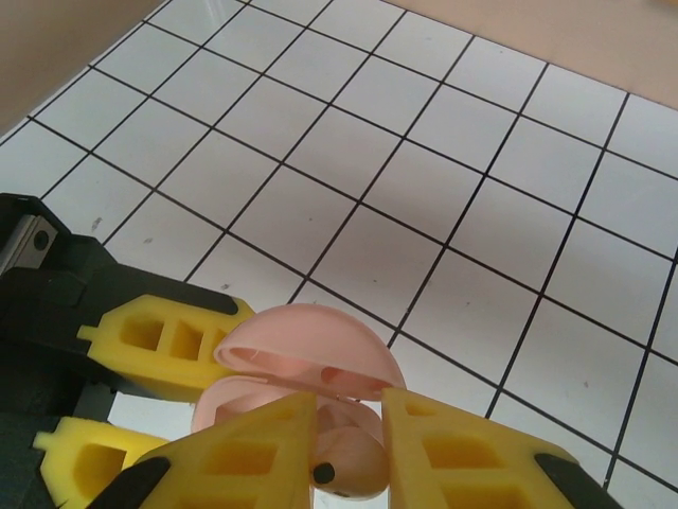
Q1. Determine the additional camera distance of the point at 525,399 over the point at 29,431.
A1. 26.5 centimeters

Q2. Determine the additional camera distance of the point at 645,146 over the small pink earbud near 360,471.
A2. 38.3 centimeters

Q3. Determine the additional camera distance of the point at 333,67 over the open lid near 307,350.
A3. 44.2 centimeters

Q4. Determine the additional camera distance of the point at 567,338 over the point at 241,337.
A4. 29.2 centimeters

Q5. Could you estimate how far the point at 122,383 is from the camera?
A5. 10.4 centimeters

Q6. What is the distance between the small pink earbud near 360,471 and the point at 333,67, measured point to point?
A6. 52.7 centimeters

